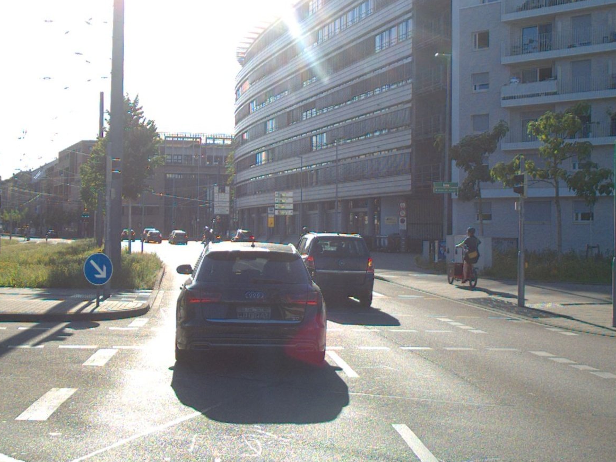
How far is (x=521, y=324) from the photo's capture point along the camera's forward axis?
18111 mm

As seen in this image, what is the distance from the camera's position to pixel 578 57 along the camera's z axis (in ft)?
178

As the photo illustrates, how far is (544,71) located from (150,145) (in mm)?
32009

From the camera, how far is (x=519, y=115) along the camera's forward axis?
190 ft

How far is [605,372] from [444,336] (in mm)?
4395

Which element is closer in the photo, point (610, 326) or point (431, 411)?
point (431, 411)

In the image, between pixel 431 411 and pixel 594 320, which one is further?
pixel 594 320

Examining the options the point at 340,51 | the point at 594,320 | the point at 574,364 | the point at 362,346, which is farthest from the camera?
the point at 340,51

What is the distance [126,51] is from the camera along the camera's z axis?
83.2 ft

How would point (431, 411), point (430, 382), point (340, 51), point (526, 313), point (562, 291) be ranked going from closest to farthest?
point (431, 411), point (430, 382), point (526, 313), point (562, 291), point (340, 51)

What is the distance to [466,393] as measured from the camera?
8.68 meters

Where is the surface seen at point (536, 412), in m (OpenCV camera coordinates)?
(2.01, 1.53, 7.66)

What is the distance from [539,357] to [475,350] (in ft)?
3.39

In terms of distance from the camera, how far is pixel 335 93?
78.8m

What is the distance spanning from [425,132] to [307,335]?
57.1 m

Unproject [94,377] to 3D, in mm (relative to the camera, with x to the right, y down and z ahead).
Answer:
(-2292, 1506, 9208)

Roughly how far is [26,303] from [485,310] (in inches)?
435

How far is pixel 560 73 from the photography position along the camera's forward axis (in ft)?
182

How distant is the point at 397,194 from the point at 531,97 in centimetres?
1409

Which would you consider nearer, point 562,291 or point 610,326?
point 610,326

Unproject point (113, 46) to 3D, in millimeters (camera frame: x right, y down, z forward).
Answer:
(-5625, -5085, 24525)

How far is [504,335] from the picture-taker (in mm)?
15647

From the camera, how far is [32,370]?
9.61 m
